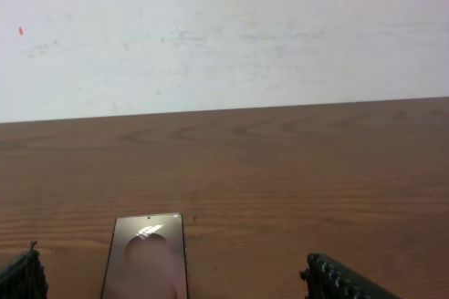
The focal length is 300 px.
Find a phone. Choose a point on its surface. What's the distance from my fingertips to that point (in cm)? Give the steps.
Where the fingertips would meet: pixel (180, 269), depth ~ 9.5 cm
Phone: pixel (145, 290), depth ~ 26.6 cm
Ahead = object depth - fingertip depth = 26.6 - 9.5 = 17.1 cm
Right of the fingertips ~ -3.3 cm
Down from the fingertips ~ 8.0 cm
Total distance = sqrt(ahead**2 + right**2 + down**2) = sqrt(17.1**2 + (-3.3)**2 + 8.0**2) = 19.2 cm
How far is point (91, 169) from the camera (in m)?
0.44
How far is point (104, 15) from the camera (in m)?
0.51
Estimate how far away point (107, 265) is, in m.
0.29
